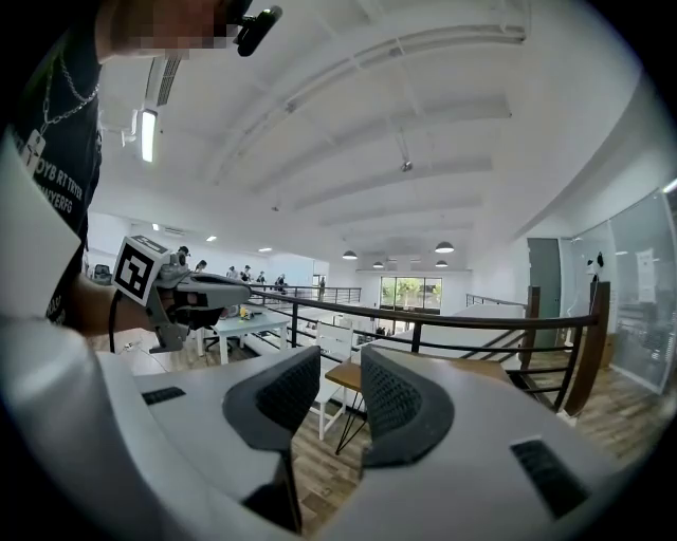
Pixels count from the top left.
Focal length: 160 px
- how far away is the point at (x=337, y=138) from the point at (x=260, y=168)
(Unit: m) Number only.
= 2.03
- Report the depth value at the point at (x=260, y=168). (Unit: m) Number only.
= 3.26
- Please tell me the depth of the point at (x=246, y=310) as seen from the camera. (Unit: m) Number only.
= 1.66
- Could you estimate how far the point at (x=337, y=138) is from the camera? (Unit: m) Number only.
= 2.50
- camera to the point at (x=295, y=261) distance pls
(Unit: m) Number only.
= 6.82
